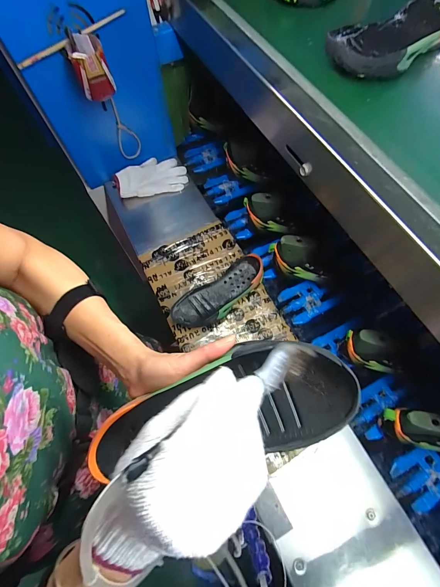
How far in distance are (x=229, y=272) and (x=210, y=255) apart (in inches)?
3.00

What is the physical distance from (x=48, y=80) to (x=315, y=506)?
144.8 centimetres

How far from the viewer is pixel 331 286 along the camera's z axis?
2.337 ft

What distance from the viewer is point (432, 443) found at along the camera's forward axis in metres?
0.531

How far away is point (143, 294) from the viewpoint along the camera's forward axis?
4.506 feet

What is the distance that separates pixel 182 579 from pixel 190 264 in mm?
1069

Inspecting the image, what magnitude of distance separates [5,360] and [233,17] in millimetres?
615

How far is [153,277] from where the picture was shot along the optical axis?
2.337ft

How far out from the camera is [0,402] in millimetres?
199

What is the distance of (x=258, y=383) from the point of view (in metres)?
0.217

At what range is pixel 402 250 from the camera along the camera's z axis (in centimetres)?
67.2

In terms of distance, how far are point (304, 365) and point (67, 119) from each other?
78.8 centimetres

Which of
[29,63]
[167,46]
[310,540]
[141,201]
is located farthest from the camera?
[310,540]

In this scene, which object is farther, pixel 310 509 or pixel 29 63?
pixel 310 509

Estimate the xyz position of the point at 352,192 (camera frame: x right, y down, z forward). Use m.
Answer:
(0.309, -0.236, 0.679)

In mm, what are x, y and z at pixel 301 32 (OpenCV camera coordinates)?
(132, -422, 470)

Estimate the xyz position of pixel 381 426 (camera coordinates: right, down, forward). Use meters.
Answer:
(0.328, 0.270, 0.590)

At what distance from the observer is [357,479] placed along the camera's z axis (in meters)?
1.027

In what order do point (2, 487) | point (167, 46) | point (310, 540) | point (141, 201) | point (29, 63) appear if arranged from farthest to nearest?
point (310, 540), point (141, 201), point (167, 46), point (29, 63), point (2, 487)

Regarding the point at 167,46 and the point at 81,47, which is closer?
the point at 81,47

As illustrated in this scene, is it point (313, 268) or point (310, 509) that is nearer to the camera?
point (313, 268)

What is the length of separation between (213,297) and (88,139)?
0.524 metres

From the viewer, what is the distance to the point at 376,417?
1.987 ft
